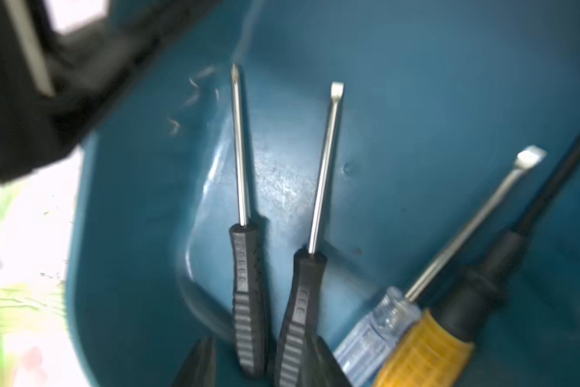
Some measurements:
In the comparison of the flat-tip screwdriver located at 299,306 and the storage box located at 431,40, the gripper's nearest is the flat-tip screwdriver.
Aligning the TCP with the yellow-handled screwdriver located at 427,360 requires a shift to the right.
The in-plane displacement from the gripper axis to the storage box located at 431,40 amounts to 2.6 inches right and 3.3 inches up.
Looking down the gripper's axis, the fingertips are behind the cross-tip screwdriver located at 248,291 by 1.7 inches.
